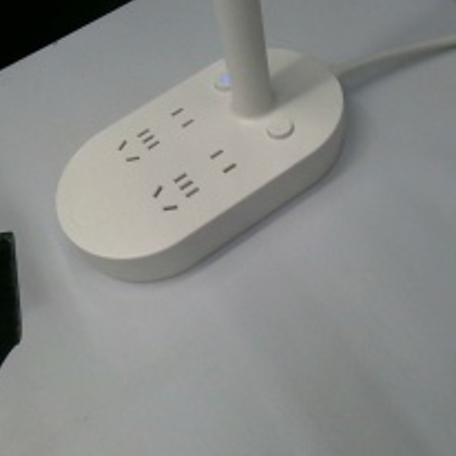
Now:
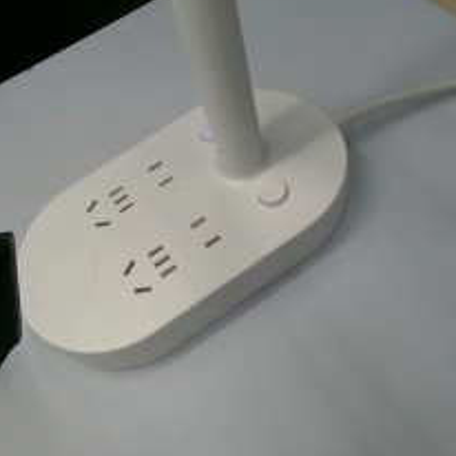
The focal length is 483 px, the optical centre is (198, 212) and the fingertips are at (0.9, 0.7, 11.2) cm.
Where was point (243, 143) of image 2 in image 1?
[257, 87]
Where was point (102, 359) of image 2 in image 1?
[134, 266]
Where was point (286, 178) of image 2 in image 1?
[292, 116]
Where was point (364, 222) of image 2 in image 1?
[358, 160]
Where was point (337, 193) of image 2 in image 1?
[335, 127]
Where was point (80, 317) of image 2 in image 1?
[115, 231]
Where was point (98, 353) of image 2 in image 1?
[131, 258]
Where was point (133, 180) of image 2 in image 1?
[158, 123]
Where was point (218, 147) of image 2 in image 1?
[233, 93]
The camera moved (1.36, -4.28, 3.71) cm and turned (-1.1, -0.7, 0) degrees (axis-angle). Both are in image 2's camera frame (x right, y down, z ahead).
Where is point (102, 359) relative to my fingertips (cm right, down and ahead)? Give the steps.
Match in image 1: (134, 266)
Lens distortion: small
With the camera's turn undone = (134, 266) rotated by (1.1, 0.7, 0) degrees = (140, 257)
Shift in y = 257 - 359 = -102 px
Pixels from centre = 257 - 212 = 45 px
Depth = (focal length × move down - pixels from centre × move ahead) / shift = (483 × (-4.28) - 45 × 3.71) / (-102) = (-2067.24 - 166.95) / (-102) = -2234.19 / (-102) = 21.9 cm
Right of the camera = (x - centre x) × depth / focal length = (102 - 198) × 21.9 / 483 = -4.4 cm
Down from the camera = (y - centre y) × depth / focal length = (359 - 212) × 21.9 / 483 = 6.7 cm
From the fingertips = (right, down, depth) - fingertips = (-4.4, 6.7, 21.9) - (0.9, 0.7, 11.2) = (-5.3, 6.0, 10.7) cm
Between the fingers? no
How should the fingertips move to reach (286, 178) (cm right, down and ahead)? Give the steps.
Match in image 1: (292, 116)
Lens distortion: small
With the camera's turn undone = (292, 116) rotated by (1.1, 0.7, 0) degrees = (299, 106)
Shift in y = 106 - 178 = -72 px
Pixels from centre = 106 - 212 = -106 px
Depth = (focal length × move down - pixels from centre × move ahead) / shift = (483 × (-4.28) - (-106) × 3.71) / (-72) = (-2067.24 - (-393.26)) / (-72) = -1673.98 / (-72) = 23.2 cm
Right of the camera = (x - centre x) × depth / focal length = (286 - 198) × 23.2 / 483 = 4.2 cm
Down from the camera = (y - centre y) × depth / focal length = (178 - 212) × 23.2 / 483 = -1.6 cm
From the fingertips = (right, down, depth) - fingertips = (4.2, -1.6, 23.2) - (0.9, 0.7, 11.2) = (3.3, -2.3, 12.0) cm
Between the fingers? no
